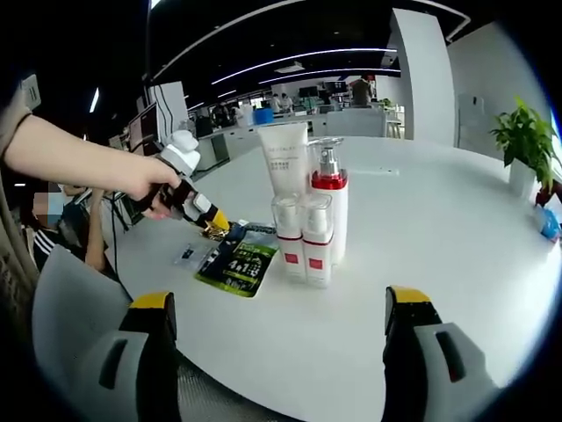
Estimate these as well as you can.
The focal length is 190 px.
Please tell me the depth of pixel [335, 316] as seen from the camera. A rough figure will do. 0.18 m
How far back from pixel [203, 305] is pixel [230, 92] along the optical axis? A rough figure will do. 4.49 m
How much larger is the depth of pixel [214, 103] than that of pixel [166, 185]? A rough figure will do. 4.47 m
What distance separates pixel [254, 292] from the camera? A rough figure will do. 0.23 m
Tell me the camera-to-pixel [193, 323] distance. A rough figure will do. 0.19 m
